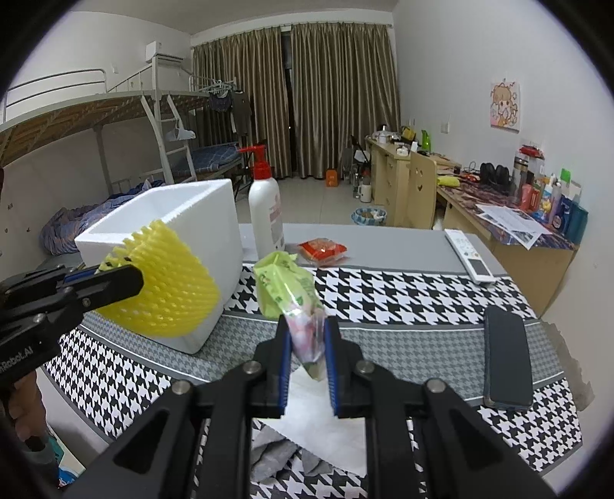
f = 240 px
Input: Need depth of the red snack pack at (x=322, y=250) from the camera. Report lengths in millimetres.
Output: The red snack pack at (x=322, y=250) sits about 397 millimetres away.
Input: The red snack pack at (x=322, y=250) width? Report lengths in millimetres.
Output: Roughly 75 millimetres.
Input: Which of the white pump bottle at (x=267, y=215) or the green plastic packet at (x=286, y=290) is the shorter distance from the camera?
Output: It looks like the green plastic packet is nearer.
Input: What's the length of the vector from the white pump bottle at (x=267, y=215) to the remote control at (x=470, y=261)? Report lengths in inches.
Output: 14.5 inches
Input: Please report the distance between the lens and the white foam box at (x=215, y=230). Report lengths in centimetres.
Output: Roughly 27.6 centimetres.
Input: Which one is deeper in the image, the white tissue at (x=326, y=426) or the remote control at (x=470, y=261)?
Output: Probably the remote control.
